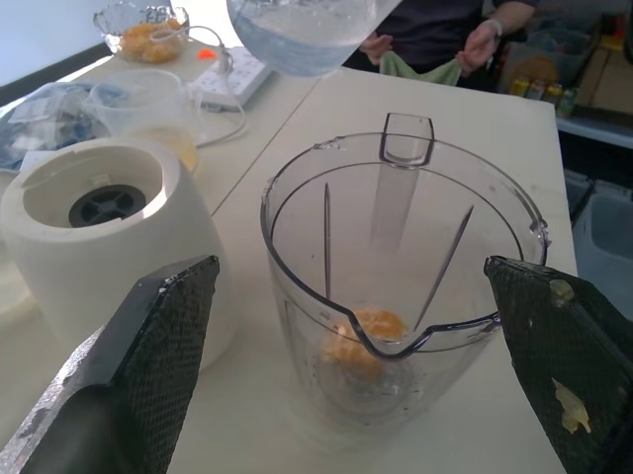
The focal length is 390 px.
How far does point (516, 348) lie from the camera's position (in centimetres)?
8.7

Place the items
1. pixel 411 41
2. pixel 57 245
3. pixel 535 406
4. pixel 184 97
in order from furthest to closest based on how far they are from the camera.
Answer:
pixel 411 41
pixel 184 97
pixel 57 245
pixel 535 406

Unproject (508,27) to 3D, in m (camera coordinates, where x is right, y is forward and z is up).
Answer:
(0.470, 0.928, 0.511)

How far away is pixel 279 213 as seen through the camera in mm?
200

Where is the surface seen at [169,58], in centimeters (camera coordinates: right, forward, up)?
(-25.6, 69.1, 32.1)

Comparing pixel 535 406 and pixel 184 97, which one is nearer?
pixel 535 406

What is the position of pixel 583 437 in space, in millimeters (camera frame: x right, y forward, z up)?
(45, 64, -33)

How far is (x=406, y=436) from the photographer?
0.882 feet

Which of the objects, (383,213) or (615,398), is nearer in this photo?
(615,398)

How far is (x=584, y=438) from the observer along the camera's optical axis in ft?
0.21

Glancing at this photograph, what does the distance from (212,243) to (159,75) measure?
0.888ft

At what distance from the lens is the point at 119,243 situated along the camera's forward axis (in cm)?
21.3

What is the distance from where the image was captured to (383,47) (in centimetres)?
92.2

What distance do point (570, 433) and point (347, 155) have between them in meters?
0.18

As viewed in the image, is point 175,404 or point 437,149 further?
point 437,149

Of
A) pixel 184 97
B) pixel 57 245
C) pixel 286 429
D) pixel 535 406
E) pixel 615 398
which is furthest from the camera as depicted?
pixel 184 97

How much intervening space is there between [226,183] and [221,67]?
24.6 centimetres

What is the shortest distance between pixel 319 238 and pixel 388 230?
4.6cm

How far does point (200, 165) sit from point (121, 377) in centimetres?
46.0

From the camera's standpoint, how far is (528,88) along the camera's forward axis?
4.506 feet

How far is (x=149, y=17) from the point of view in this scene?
727 mm

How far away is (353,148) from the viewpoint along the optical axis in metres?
0.22

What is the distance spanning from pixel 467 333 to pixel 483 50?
3.089 feet
